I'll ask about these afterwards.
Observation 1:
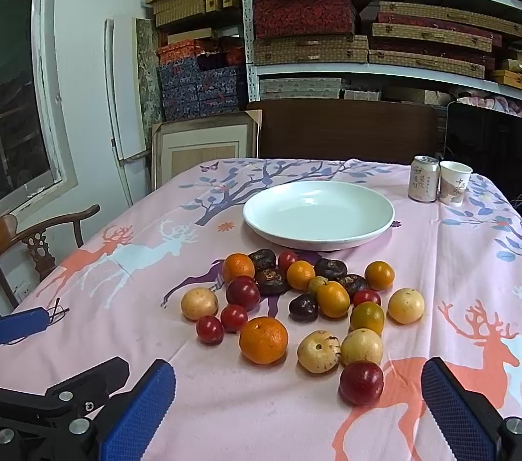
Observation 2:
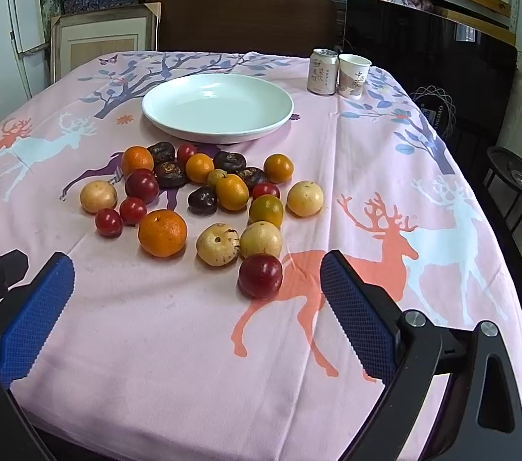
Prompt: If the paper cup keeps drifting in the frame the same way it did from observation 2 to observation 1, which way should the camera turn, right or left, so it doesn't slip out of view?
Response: right

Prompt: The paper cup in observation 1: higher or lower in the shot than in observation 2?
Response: lower

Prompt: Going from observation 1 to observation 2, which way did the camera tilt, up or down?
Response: down

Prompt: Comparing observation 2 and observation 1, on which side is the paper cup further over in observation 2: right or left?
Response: left

